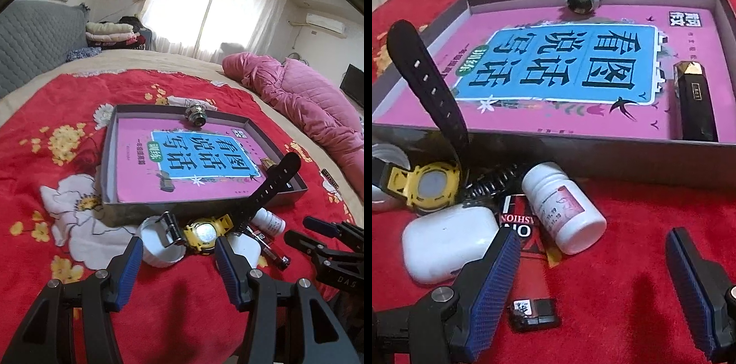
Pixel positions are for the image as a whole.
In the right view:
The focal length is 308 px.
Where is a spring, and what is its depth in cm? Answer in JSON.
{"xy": [491, 183], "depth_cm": 17.0}
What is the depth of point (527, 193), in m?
0.166
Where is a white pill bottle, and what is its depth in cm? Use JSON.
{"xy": [564, 210], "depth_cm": 14.7}
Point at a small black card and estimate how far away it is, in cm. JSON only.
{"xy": [535, 312], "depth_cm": 12.6}
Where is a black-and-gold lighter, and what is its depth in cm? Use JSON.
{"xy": [696, 104], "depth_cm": 17.0}
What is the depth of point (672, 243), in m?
0.108
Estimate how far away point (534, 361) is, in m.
0.116
